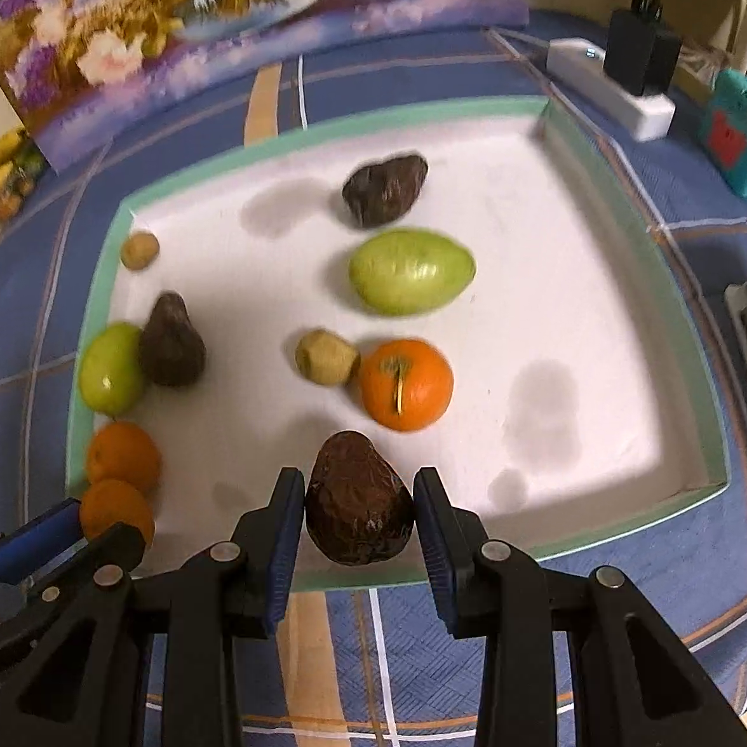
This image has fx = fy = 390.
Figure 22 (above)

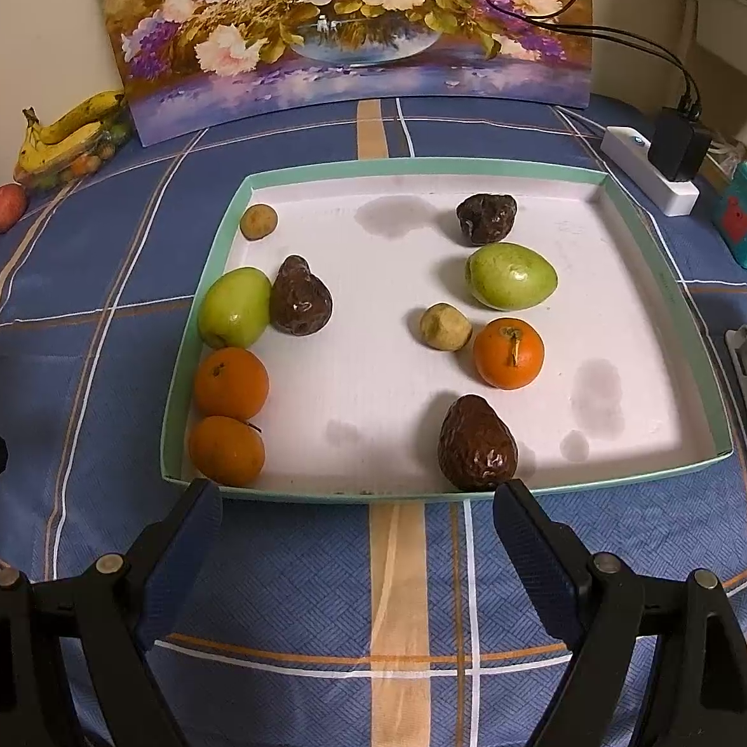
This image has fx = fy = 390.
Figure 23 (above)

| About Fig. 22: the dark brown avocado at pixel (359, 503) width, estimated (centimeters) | 3.4 |
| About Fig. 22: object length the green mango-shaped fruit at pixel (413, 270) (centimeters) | 5.2 |
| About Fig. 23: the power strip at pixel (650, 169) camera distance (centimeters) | 24.6 |
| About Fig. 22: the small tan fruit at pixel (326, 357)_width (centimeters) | 2.5 |
